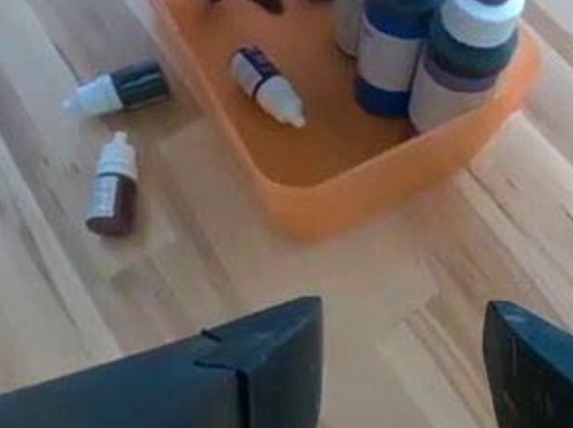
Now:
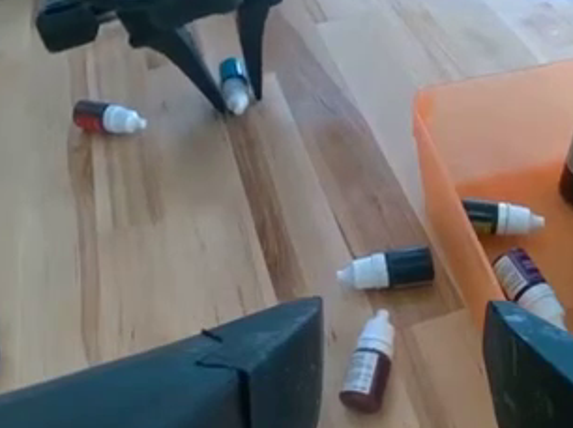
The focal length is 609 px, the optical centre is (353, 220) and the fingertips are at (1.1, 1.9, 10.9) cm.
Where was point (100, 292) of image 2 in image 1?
out of view
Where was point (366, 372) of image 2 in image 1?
[107, 196]
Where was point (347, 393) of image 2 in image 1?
[93, 220]
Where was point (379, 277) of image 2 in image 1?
[109, 101]
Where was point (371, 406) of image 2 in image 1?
[123, 228]
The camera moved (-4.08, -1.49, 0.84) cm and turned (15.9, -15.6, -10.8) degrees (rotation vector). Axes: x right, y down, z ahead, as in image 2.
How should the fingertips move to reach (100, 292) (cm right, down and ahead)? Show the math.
Match in image 1: out of view, so can't triangulate
Depth ≈ 32.2 cm
Right of the camera = (x - centre x) · depth / focal length = (100 - 353) · 32.2 / 609 = -13.4 cm
Down from the camera = (y - centre y) · depth / focal length = (292 - 220) · 32.2 / 609 = 3.8 cm
From the fingertips = (right, down, depth) - fingertips = (-13.4, 3.8, 32.2) - (1.1, 1.9, 10.9) = (-14.5, 1.9, 21.3) cm
Between the fingers? no
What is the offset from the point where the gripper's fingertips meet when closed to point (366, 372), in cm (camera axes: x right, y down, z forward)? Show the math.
Match in image 1: (107, 196)
Lens distortion: small
With the camera's turn undone = (107, 196) rotated by (-15.9, 15.6, 10.8) degrees = (275, 335)
Shift in x = 275 - 366 = -91 px
Pixels from centre = 275 - 353 = -78 px
Depth = (focal length · move right - pixels from centre · move ahead) / shift = (609 · (-4.08) - (-78) · 0.84) / (-91) = (-2484.72 - (-65.52)) / (-91) = -2419.2 / (-91) = 26.6 cm
Right of the camera = (x - centre x) · depth / focal length = (366 - 353) · 26.6 / 609 = 0.6 cm
Down from the camera = (y - centre y) · depth / focal length = (372 - 220) · 26.6 / 609 = 6.6 cm
From the fingertips = (right, down, depth) - fingertips = (0.6, 6.6, 26.6) - (1.1, 1.9, 10.9) = (-0.5, 4.7, 15.7) cm
Between the fingers? no
